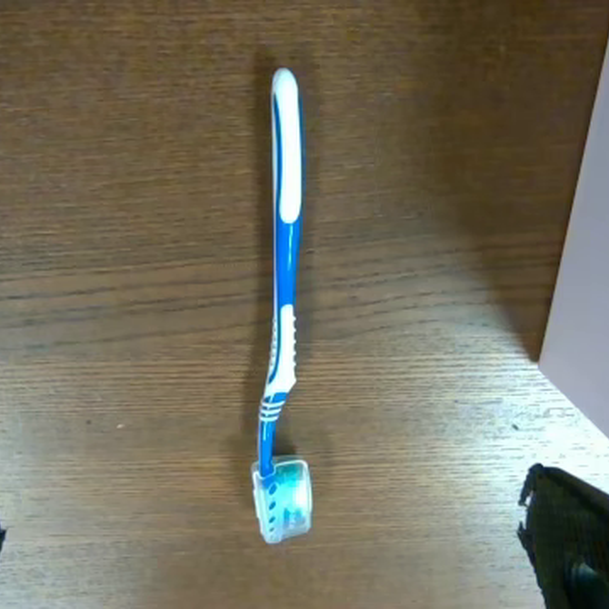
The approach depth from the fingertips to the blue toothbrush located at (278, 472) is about 10.8cm.
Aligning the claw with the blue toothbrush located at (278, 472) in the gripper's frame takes 0.5cm right and 9.4cm down.
